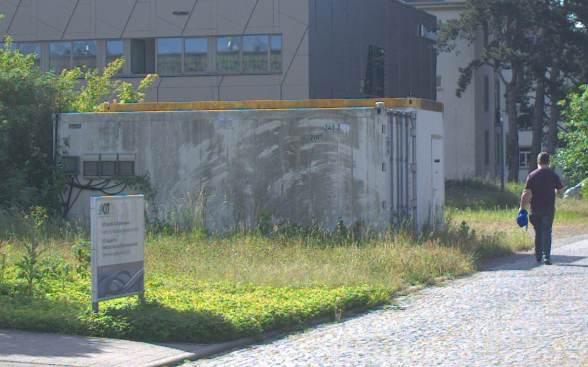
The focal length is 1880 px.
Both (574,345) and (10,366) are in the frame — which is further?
(574,345)

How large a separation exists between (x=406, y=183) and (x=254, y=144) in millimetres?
2705

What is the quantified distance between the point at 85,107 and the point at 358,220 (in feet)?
18.2

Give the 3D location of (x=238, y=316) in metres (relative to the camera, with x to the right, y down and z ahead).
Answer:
(-0.52, 1.23, 17.39)

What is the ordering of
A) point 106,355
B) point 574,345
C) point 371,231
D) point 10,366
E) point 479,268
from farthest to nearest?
point 371,231
point 479,268
point 574,345
point 106,355
point 10,366

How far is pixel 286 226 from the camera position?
32035 millimetres

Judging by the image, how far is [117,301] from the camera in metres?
18.2

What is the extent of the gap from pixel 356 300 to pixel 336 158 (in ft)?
36.1

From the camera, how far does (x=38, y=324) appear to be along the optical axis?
17.3 m

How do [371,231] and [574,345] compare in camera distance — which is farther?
[371,231]

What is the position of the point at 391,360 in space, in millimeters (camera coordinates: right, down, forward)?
(793, 1427, 15296)

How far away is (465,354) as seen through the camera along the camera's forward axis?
15719 mm

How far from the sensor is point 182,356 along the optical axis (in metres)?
15.5

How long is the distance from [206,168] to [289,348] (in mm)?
16040

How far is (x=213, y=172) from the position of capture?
32.5m

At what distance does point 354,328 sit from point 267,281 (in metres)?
4.10

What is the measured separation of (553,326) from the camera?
18.5 metres

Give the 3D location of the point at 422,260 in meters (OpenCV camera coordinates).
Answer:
(1.77, 1.06, 25.97)

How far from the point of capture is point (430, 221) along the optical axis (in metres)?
31.6

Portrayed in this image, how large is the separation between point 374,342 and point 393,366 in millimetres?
2212

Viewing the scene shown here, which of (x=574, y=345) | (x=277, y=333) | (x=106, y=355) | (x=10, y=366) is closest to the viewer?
(x=10, y=366)

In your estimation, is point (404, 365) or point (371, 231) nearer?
point (404, 365)

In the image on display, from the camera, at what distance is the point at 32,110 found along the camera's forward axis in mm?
32725
